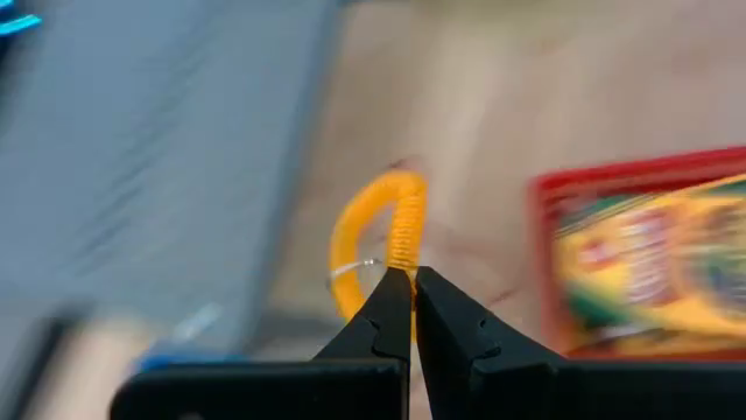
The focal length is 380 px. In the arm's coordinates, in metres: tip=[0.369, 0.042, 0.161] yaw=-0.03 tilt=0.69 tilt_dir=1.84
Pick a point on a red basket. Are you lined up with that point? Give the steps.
Red basket: pixel (664, 174)
Where the gripper would land, going straight down: (449, 310)
Offset right in the picture ≈ 0.124 m
Offset up in the picture ≈ 0.066 m
Picture right, in the arm's axes = (cos(yaw), sin(yaw)) = (cos(-0.03), sin(-0.03)) = (1.000, -0.030)
Picture up, in the arm's axes = (-sin(yaw), cos(yaw)) = (0.030, 1.000)
Move = offset right · picture right + offset up · picture up = 0.124 · (1.000, -0.030) + 0.066 · (0.030, 1.000) = (0.126, 0.062) m
New position = tip + move = (0.369, 0.042) + (0.126, 0.062) = (0.495, 0.104) m
Distance to move = √(0.126² + 0.062²) = 0.140 m
Lined up (within 0.02 m)? 0.140 ≥ 0.02, so no
